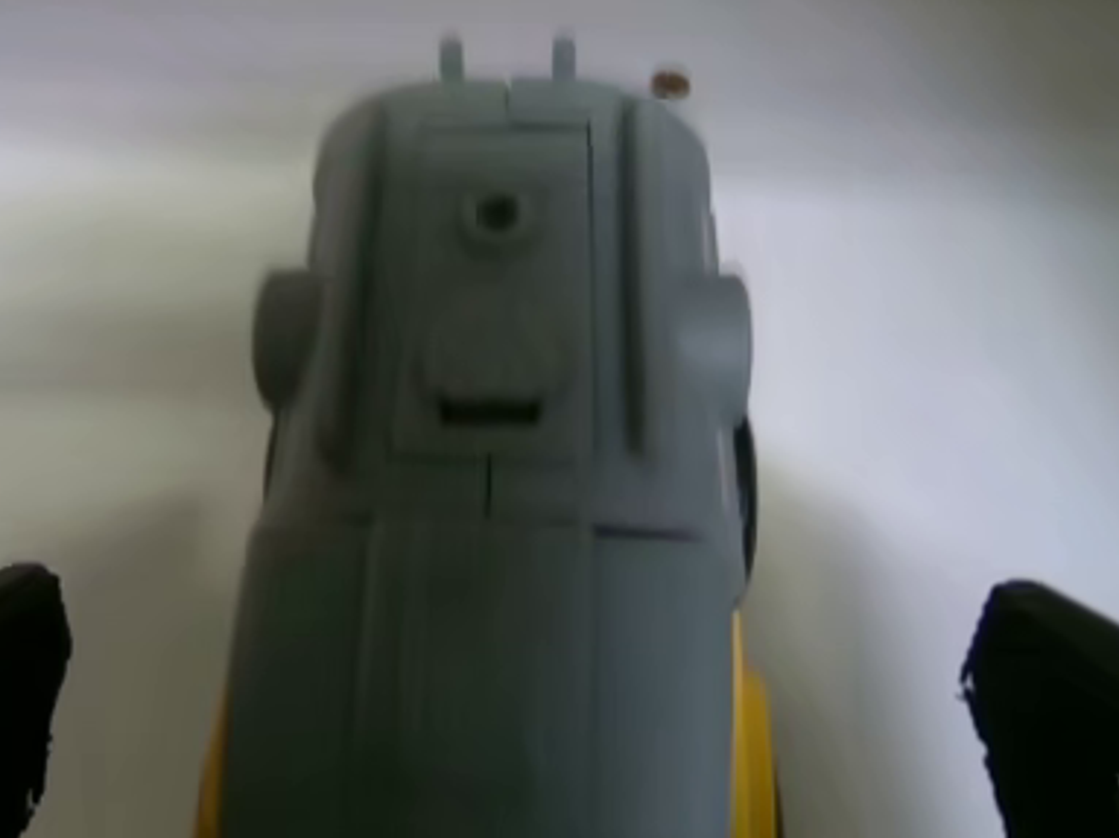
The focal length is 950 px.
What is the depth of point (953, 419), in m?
0.145
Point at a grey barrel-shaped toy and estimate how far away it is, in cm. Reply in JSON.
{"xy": [474, 722], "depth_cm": 6.6}
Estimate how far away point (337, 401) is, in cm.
7.9
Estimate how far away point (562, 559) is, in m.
0.071
